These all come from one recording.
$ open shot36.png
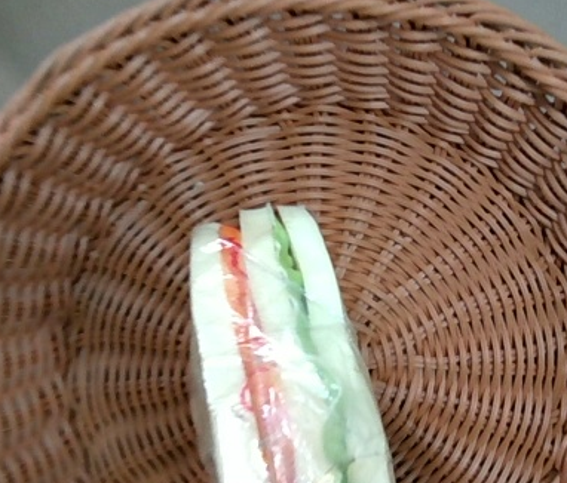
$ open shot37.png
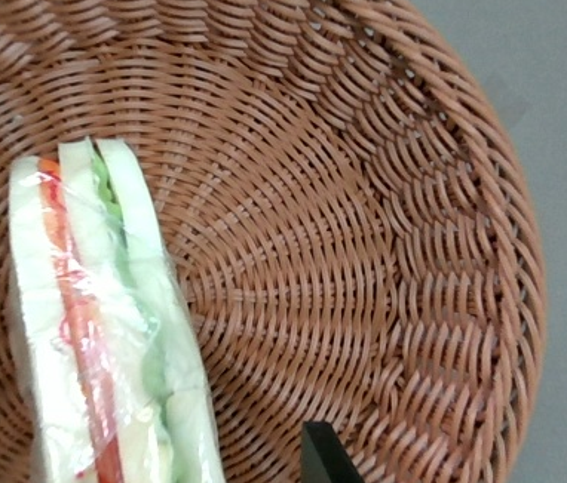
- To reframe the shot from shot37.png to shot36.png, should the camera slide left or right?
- left
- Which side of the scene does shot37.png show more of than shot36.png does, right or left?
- right
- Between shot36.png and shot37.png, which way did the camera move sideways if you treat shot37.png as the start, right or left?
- left
